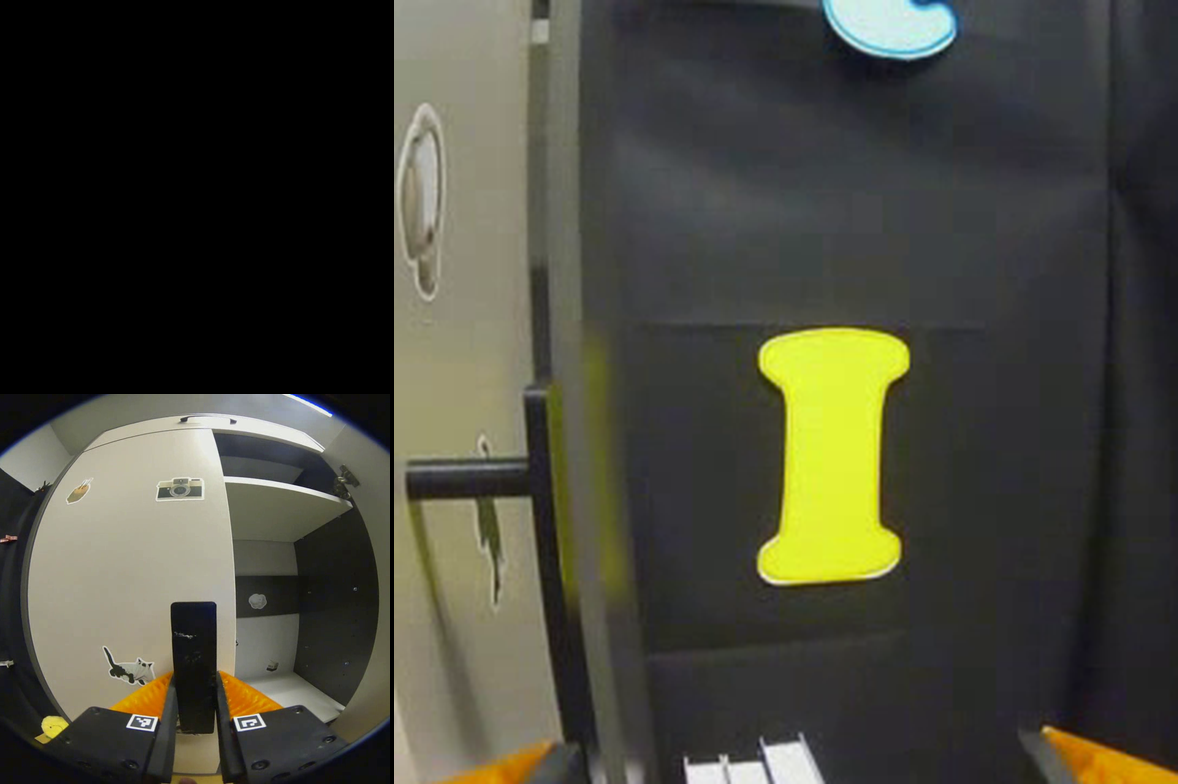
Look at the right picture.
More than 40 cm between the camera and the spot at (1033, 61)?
Yes.
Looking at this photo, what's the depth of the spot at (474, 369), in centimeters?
24.1 cm.
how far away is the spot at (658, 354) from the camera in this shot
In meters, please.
0.842 m.
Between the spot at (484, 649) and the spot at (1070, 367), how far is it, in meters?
0.836 m.
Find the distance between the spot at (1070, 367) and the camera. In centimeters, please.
94.1 cm.
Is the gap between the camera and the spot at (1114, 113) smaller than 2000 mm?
Yes.
